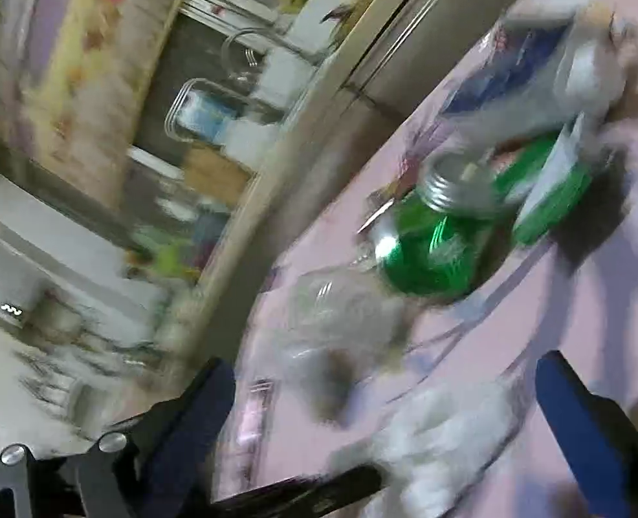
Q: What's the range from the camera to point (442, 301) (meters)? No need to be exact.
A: I'd estimate 0.26 m.
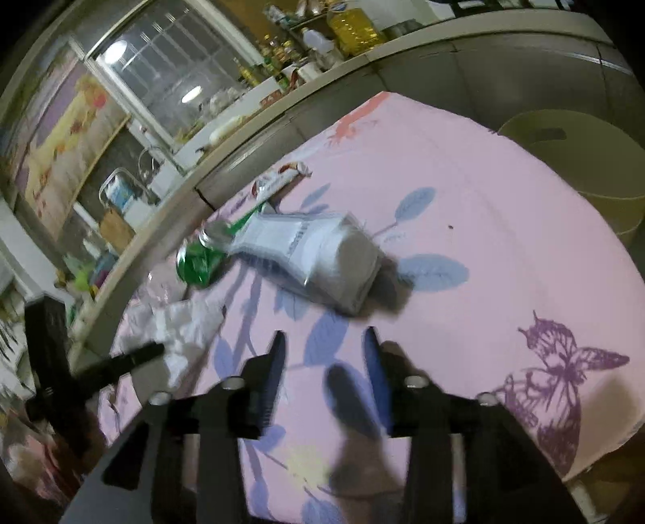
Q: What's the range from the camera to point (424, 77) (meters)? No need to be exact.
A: I'd estimate 0.49 m.
